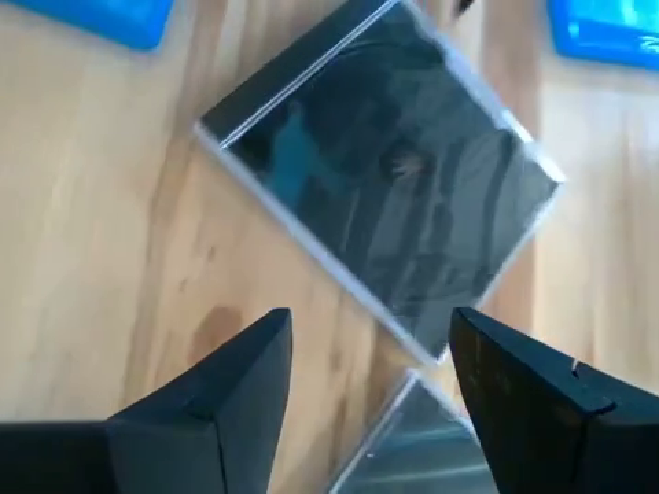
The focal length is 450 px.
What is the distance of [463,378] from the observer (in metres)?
0.097

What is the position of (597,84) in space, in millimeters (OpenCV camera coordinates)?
(157, -95, 258)

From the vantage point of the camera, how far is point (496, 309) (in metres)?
0.211

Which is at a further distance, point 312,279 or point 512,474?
point 312,279

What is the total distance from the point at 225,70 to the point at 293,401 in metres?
0.135

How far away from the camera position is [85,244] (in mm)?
155

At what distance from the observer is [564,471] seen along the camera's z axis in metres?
0.062

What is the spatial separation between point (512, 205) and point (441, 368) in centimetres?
9.0

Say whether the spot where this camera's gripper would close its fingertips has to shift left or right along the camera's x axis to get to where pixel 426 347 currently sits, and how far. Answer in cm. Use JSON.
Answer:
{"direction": "right", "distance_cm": 3.1}

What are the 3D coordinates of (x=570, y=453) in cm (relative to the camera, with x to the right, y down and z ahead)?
(3.3, 2.9, 6.1)

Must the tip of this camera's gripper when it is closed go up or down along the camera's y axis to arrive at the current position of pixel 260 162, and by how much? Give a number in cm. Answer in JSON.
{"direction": "up", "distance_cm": 5.3}

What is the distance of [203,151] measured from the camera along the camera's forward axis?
0.570 ft

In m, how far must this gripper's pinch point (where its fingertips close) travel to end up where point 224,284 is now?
0.079

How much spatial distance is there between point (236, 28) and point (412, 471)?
0.653 feet

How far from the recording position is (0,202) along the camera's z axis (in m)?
0.148

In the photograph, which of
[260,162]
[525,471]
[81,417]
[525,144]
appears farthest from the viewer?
[525,144]

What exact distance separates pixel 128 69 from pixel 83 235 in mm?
65

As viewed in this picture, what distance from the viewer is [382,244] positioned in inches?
7.66

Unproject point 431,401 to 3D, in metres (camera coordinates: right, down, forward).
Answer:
(0.044, 0.067, 0.192)

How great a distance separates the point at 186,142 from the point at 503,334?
0.447 ft

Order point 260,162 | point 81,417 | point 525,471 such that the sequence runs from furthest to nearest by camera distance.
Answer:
point 260,162 > point 81,417 > point 525,471

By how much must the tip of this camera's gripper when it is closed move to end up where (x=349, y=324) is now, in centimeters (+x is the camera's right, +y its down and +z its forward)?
(-0.3, 1.3, 7.5)

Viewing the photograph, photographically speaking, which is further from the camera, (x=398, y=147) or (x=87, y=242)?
(x=398, y=147)

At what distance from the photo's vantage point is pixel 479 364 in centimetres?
8.8

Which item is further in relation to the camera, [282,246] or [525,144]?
[525,144]

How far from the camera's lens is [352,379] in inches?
7.14
